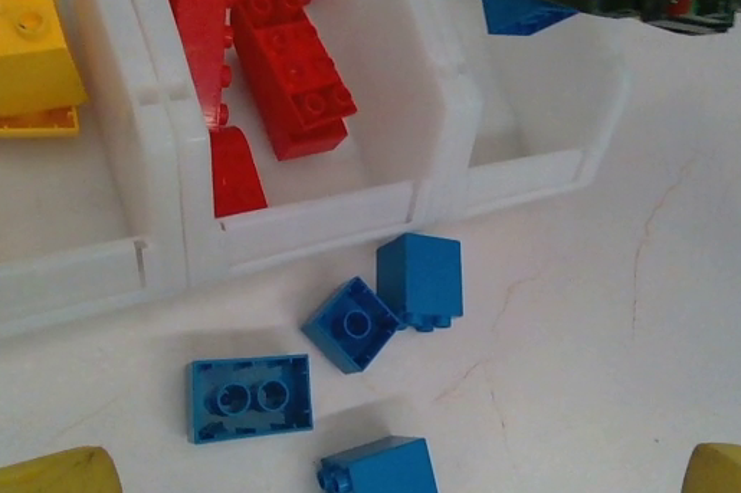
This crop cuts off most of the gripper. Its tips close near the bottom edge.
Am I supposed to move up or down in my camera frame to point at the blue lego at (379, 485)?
down

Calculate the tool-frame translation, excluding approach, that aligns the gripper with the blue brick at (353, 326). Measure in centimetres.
left: 2.0, down: 6.8

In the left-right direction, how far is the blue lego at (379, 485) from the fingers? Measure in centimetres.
left: 0.7

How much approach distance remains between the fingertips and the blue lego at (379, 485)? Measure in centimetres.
10.3

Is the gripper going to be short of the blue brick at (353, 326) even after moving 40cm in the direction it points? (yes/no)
No.

